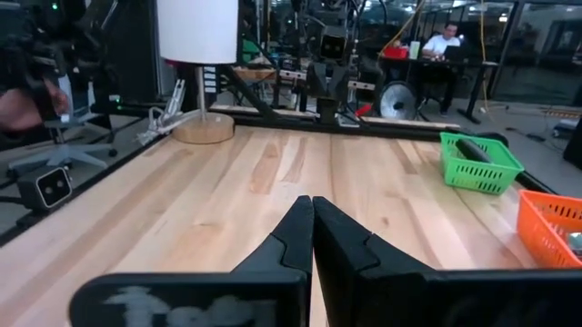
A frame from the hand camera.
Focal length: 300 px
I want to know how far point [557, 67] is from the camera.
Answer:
398.6 cm
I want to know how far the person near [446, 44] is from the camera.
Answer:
355.4 cm
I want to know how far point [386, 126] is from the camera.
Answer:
78.1 cm
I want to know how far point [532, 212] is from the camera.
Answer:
36.3 cm
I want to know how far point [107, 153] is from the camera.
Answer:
265.2 cm
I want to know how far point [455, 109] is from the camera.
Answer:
413.7 cm
